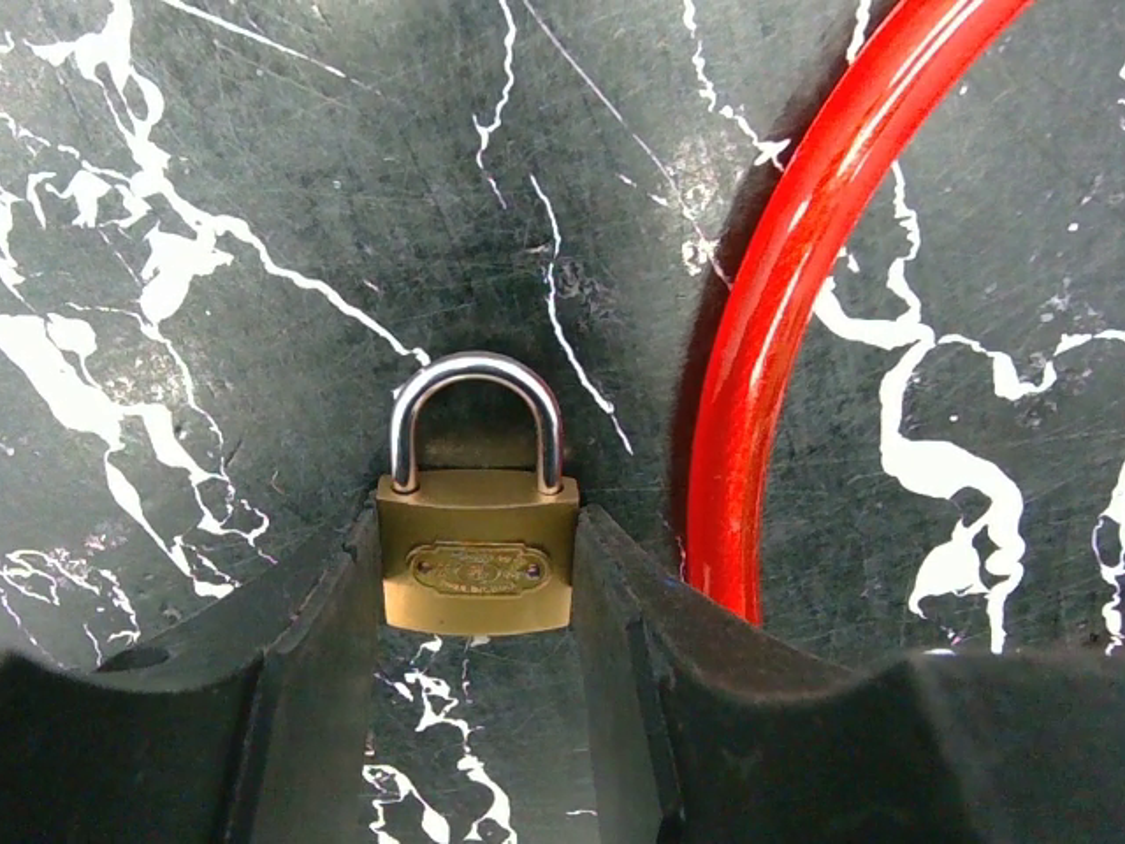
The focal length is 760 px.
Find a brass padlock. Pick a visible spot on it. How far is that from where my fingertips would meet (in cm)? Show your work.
Where the fingertips would meet: pixel (476, 520), depth ≈ 14.9 cm
Brass padlock: pixel (473, 526), depth ≈ 14.0 cm
Ahead = object depth - fingertip depth = 14.0 - 14.9 = -0.9 cm
Right of the fingertips ≈ 0.0 cm
Down from the fingertips ≈ 0.0 cm
Distance = √(ahead² + right² + down²) = √((-0.9)² + 0.0² + 0.0²) = 0.9 cm
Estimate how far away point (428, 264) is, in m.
0.126
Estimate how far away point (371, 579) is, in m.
0.123
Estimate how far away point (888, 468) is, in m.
0.145
